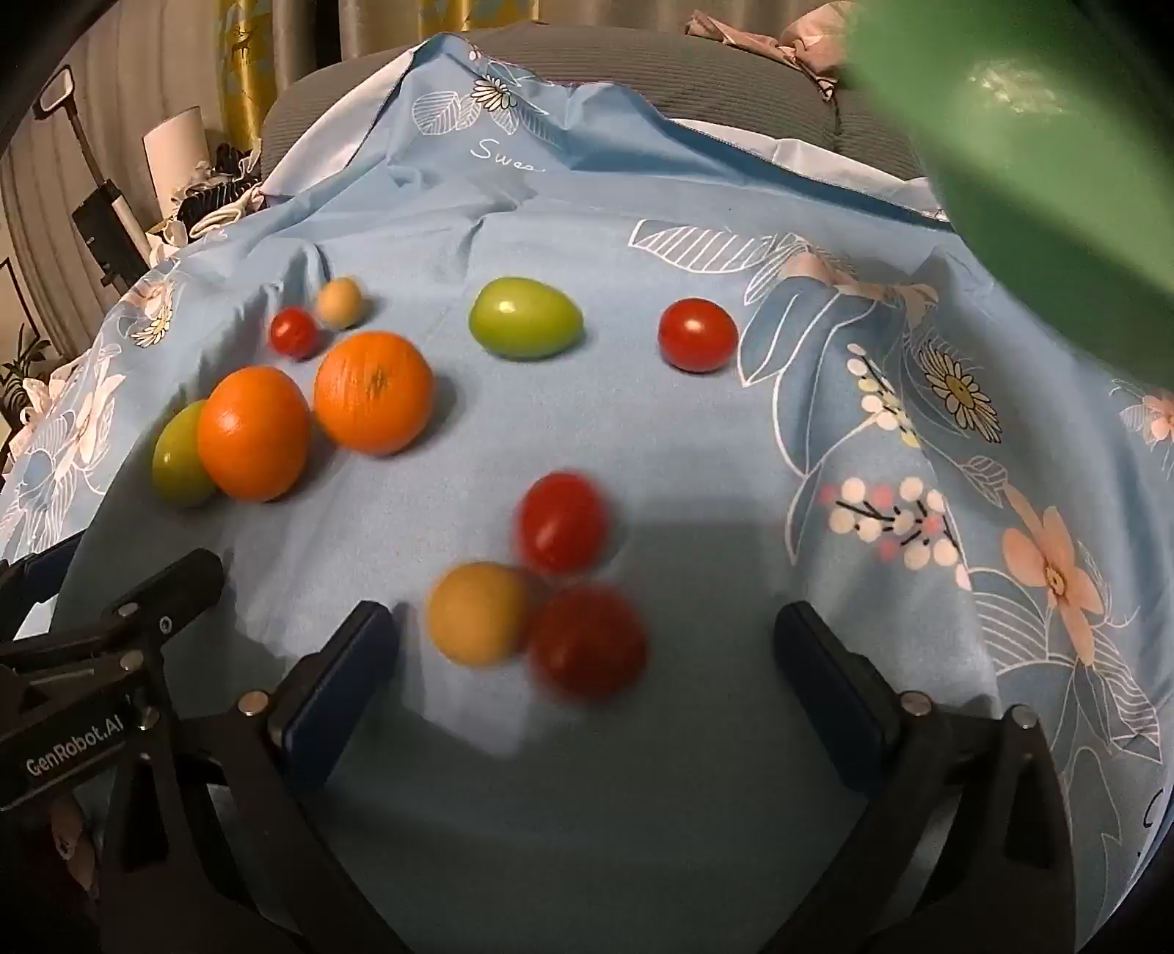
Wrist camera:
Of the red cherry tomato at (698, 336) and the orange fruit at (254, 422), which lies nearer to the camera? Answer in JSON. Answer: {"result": "orange fruit"}
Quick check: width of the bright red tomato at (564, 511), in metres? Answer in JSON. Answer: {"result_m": 0.025}
